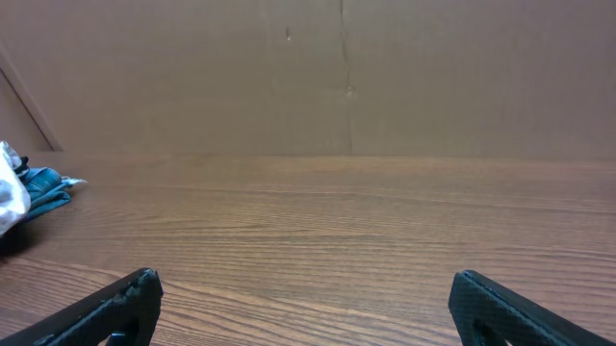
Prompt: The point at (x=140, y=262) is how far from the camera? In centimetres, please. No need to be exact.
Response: 40

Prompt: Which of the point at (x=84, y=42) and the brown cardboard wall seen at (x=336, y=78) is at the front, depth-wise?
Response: brown cardboard wall seen at (x=336, y=78)

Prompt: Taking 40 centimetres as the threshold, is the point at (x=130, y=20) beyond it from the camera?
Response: yep

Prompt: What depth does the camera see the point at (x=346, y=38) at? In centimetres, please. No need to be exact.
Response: 53

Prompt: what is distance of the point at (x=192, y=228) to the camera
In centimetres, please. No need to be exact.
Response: 46

